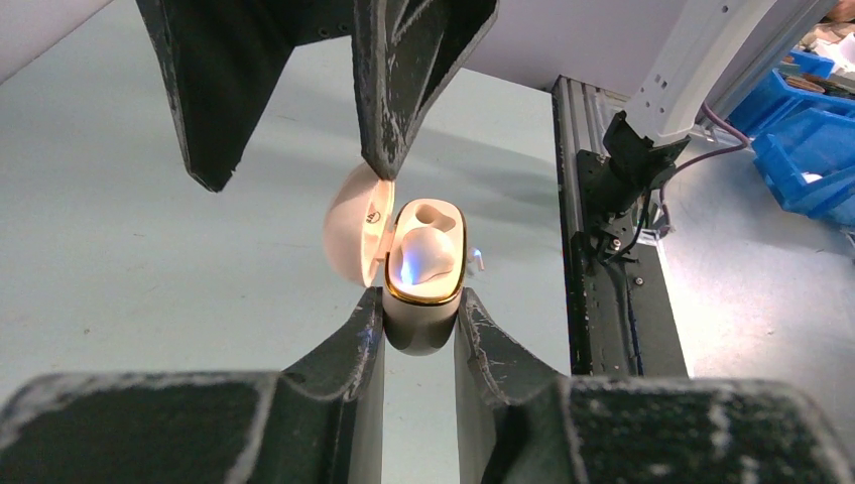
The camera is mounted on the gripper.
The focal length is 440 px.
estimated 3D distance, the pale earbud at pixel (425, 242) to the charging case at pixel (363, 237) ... 1.7 cm
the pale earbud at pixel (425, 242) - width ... 1.3 cm
